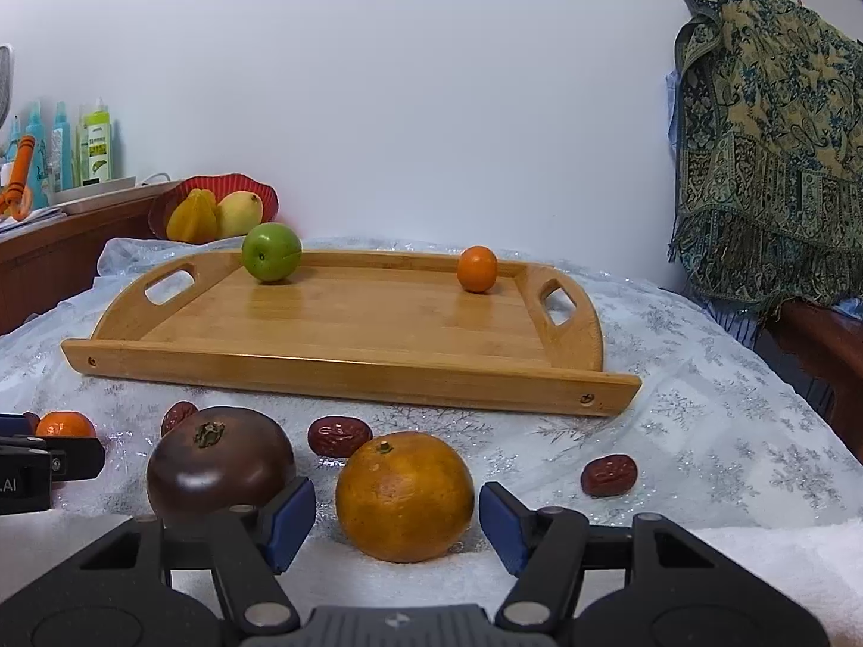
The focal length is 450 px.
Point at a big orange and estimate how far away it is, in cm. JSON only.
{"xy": [405, 488], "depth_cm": 12.7}
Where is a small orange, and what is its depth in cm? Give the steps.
Location: (479, 262)
Edges: (457, 269), (497, 269)
Span in the image = 497 - 457 = 40 px
Actual span ≈ 3.5 cm
Depth = focal length * actual span / span in the image = 450 * 3.5 / 40 = 39.4 cm
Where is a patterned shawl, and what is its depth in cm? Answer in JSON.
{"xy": [743, 152], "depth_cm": 46.2}
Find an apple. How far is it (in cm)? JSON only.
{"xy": [270, 248], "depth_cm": 38.2}
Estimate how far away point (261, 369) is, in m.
0.242
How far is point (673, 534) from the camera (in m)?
0.075
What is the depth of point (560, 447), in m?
0.219
